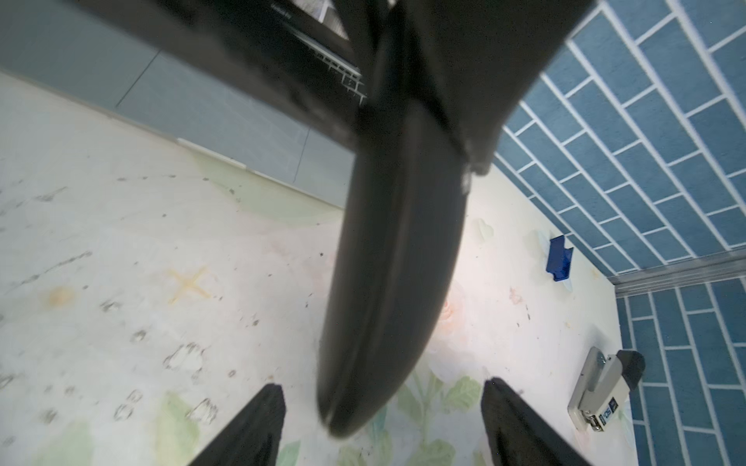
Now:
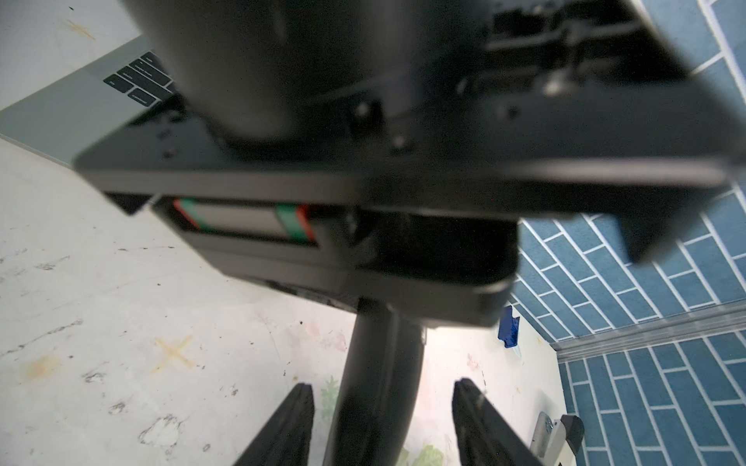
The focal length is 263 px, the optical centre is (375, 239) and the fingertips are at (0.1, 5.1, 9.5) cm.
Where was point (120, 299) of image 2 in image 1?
[126, 230]
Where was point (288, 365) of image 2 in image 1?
[310, 297]
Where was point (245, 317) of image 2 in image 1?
[260, 249]
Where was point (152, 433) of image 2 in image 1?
[176, 359]
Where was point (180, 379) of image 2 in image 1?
[199, 309]
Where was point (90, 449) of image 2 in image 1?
[118, 372]
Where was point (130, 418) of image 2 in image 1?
[153, 345]
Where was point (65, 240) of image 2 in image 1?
[61, 170]
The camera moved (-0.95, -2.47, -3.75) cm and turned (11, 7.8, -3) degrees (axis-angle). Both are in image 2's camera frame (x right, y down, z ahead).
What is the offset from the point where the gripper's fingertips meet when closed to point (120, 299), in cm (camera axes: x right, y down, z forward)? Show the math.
Same point in image 1: (126, 230)
Lens distortion: small
Without the rotation = (126, 230) rotated by (-11, -7.8, 3) degrees = (45, 267)
Parallax in x = 45 - 120 = -75 px
Pixels from centre = 45 - 375 = -330 px
Depth = (focal length * move right - pixels from centre * move ahead) / parallax = (263 * (-0.95) - (-330) * (-3.75)) / (-75) = (-249.85 - 1237.5) / (-75) = -1487.35 / (-75) = 19.8 cm
Right of the camera ≈ -19.4 cm
Down from the camera ≈ 4.2 cm
From the fingertips = (right, down, depth) - fingertips = (-19.4, 4.2, 19.8) - (0.1, 5.1, 9.5) = (-19.5, -0.9, 10.3) cm
Between the fingers? no
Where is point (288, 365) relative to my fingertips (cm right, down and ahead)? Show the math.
Same point in image 1: (310, 297)
Lens distortion: small
Without the rotation = (310, 297) rotated by (-11, -7.8, 3) degrees = (260, 352)
Parallax in x = 260 - 288 = -28 px
Pixels from centre = 260 - 375 = -115 px
Depth = (focal length * move right - pixels from centre * move ahead) / parallax = (263 * (-0.95) - (-115) * (-3.75)) / (-28) = (-249.85 - 431.25) / (-28) = -681.1 / (-28) = 24.3 cm
Right of the camera ≈ -8.1 cm
Down from the camera ≈ 10.9 cm
From the fingertips = (right, down, depth) - fingertips = (-8.1, 10.9, 24.3) - (0.1, 5.1, 9.5) = (-8.2, 5.8, 14.8) cm
Between the fingers? no
